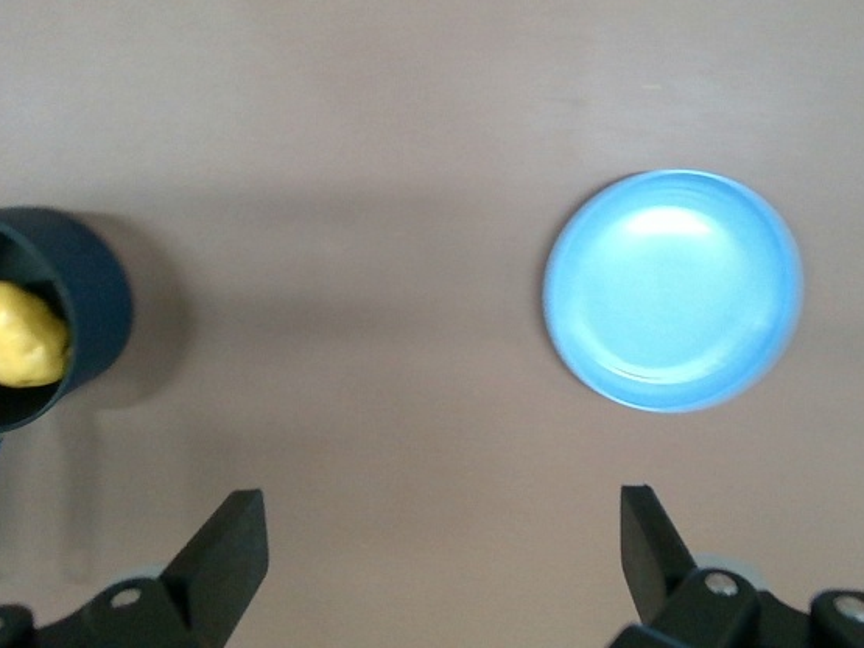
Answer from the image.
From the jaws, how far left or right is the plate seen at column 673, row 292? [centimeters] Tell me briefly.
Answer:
Approximately 17.0cm right.
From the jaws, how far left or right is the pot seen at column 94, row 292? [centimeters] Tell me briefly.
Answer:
Approximately 28.8cm left.
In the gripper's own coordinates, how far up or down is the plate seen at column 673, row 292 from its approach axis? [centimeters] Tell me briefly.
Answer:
A correction of 0.9cm up.
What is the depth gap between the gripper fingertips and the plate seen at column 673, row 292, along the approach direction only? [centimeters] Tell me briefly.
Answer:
Around 33.2cm forward.
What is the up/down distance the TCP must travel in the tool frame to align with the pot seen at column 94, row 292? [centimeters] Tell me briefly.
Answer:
It's 1.3cm up.
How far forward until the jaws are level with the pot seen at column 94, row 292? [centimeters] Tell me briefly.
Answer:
I'd say 30.5cm.
